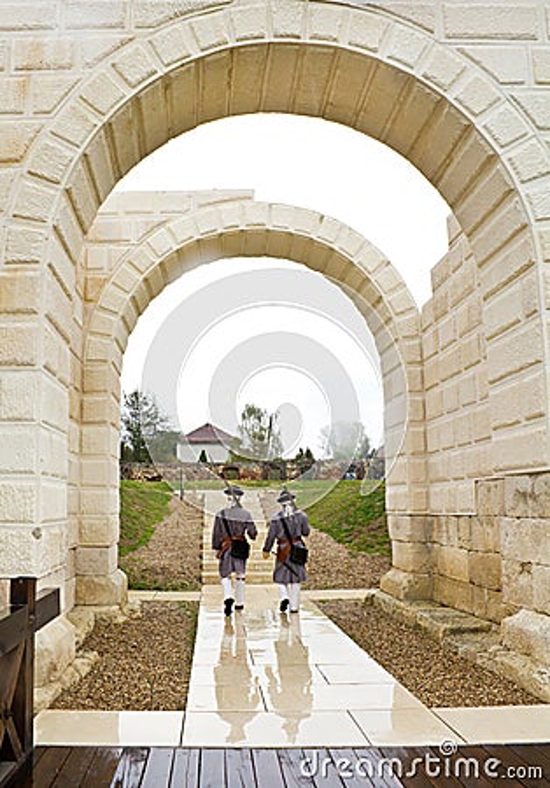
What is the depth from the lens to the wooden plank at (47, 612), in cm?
364.5
